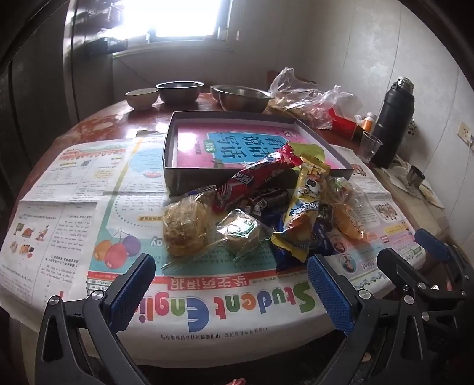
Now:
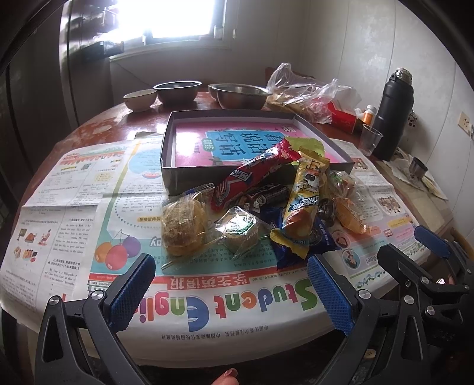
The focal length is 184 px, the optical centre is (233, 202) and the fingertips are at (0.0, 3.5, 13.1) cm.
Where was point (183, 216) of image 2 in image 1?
[186, 216]
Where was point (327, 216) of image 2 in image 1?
[326, 221]
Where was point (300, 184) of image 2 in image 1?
[301, 190]
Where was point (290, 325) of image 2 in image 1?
[288, 326]
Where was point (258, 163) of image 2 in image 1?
[260, 167]
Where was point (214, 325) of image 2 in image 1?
[214, 325]
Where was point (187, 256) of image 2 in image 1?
[188, 257]
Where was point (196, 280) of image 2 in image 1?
[196, 281]
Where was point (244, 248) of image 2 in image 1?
[245, 250]
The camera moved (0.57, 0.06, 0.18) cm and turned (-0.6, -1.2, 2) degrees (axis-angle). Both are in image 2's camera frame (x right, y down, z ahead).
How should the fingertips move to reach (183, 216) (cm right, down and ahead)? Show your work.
In image 1: (186, 216)
Lens distortion: small
Without the rotation = (186, 216) rotated by (0.6, 1.2, -2) degrees = (191, 216)
Disparity in x = 191 - 183 = 8 px, too small to triangulate
Depth ≈ 15.6 cm
Right of the camera = (x - centre x) × depth / focal length = (183 - 233) × 15.6 / 184 = -4.2 cm
Down from the camera = (y - centre y) × depth / focal length = (216 - 202) × 15.6 / 184 = 1.2 cm
From the fingertips = (right, down, depth) - fingertips = (-4.2, 1.2, 15.6) - (0.0, 3.5, 13.1) = (-4.2, -2.3, 2.5) cm
Between the fingers? no
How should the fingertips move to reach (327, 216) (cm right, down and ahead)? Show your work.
In image 1: (326, 221)
Lens distortion: small
Without the rotation = (326, 221) rotated by (0.6, 1.2, -2) degrees = (331, 216)
Disparity in x = 331 - 327 = 4 px, too small to triangulate
Depth ≈ 19.2 cm
Right of the camera ≈ 10.8 cm
Down from the camera ≈ 1.6 cm
From the fingertips = (right, down, depth) - fingertips = (10.8, 1.6, 19.2) - (0.0, 3.5, 13.1) = (10.8, -1.9, 6.1) cm
Between the fingers? no
